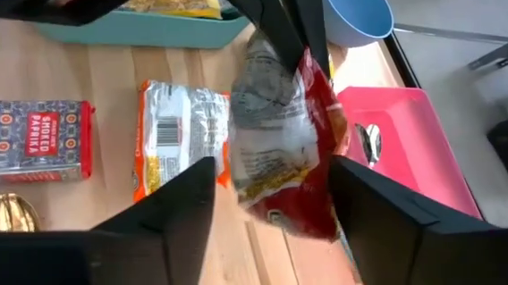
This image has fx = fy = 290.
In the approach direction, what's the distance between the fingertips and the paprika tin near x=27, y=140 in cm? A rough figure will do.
11 centimeters

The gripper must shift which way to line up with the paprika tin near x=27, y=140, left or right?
Left

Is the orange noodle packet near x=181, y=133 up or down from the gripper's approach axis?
Down

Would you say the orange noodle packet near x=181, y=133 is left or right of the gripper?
Left

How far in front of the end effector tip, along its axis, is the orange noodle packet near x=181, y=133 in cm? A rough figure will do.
17 centimeters

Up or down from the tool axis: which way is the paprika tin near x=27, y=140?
Down

